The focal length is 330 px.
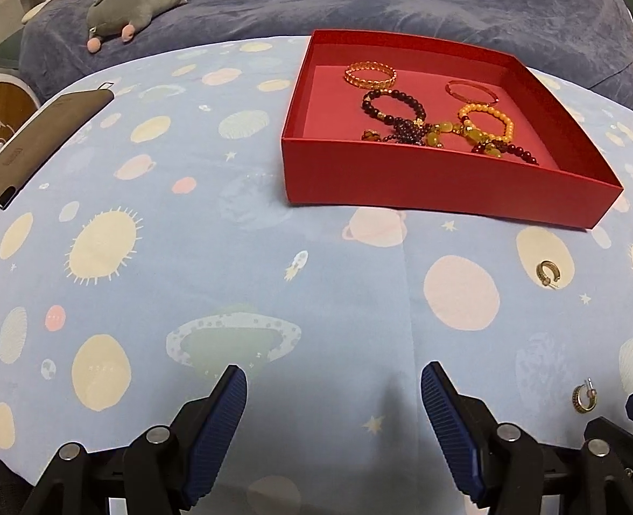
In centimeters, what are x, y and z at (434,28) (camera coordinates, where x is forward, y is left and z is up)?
(70.3, -30.8, 63.2)

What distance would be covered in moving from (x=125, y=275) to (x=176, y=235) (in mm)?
43

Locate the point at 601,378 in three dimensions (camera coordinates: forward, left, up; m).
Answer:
(0.136, -0.174, -0.071)

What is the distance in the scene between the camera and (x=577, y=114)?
31.8cm

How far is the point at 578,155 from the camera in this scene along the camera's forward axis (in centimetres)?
20.9

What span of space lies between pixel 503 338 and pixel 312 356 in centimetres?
10.4

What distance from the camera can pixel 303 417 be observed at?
0.462ft

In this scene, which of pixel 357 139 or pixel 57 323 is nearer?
pixel 57 323

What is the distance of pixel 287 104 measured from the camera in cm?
29.3

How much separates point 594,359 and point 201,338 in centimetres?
23.5

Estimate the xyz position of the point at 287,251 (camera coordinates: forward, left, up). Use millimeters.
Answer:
(194, 17, 4)

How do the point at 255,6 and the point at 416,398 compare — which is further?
the point at 255,6

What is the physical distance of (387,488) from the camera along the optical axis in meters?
0.12

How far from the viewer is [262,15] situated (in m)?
0.73

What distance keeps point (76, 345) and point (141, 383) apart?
0.193 feet

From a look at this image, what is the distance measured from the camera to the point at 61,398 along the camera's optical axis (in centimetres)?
14.1

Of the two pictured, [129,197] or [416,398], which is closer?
[416,398]

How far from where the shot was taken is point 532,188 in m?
0.18

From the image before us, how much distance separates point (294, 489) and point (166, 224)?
0.18 meters

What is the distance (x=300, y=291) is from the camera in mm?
179

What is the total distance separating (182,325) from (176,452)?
11.0 cm

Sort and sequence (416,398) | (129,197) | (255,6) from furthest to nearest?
1. (255,6)
2. (129,197)
3. (416,398)

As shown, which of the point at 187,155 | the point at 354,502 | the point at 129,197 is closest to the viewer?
the point at 354,502
